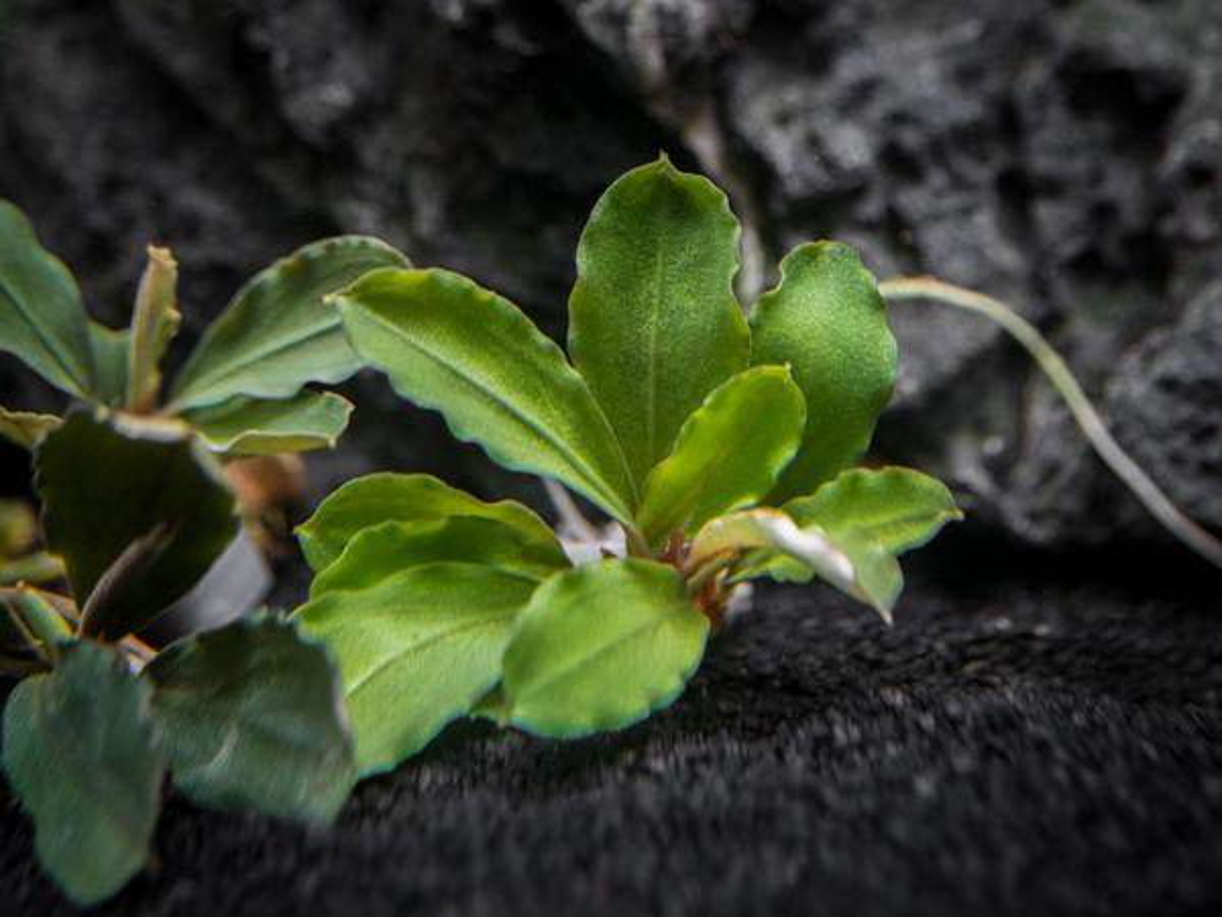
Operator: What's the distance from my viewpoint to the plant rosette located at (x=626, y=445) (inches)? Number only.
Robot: 4
